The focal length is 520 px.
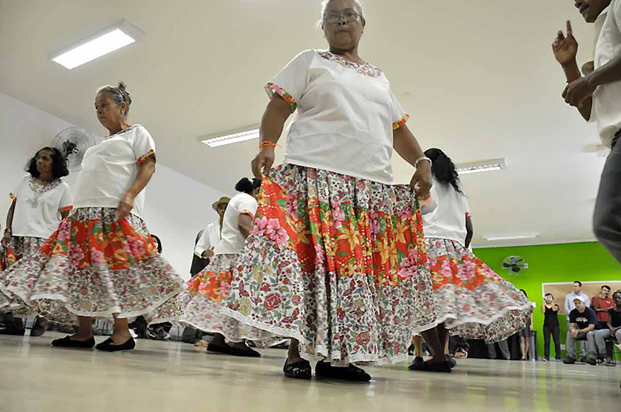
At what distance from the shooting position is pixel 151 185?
9289mm

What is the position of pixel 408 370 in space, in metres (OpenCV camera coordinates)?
(0.54, 0.91, 2.89)

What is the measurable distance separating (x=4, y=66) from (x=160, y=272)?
4854mm

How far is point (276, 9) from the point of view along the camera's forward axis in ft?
15.9

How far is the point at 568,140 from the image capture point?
25.0ft

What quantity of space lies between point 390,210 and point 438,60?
13.3ft

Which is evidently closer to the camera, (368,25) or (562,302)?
(368,25)

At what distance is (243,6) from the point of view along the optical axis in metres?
4.83

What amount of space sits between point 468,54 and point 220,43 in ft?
8.42

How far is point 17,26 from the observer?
5418mm

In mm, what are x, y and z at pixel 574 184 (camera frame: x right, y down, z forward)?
(4838, -389, 9617)

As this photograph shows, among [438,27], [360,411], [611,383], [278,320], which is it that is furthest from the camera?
[438,27]

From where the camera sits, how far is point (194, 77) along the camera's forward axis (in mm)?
6242

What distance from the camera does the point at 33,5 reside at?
501cm

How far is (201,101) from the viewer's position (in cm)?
688

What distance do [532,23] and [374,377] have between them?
4026mm

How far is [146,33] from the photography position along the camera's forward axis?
210 inches

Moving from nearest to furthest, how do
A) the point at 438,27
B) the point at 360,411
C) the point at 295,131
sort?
the point at 360,411
the point at 295,131
the point at 438,27

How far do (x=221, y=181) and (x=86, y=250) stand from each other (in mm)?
7925

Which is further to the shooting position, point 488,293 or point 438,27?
point 438,27

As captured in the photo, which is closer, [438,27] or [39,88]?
[438,27]

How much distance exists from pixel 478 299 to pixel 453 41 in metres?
3.09

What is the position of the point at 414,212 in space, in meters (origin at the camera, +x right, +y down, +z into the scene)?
(0.41, 0.03, 2.05)
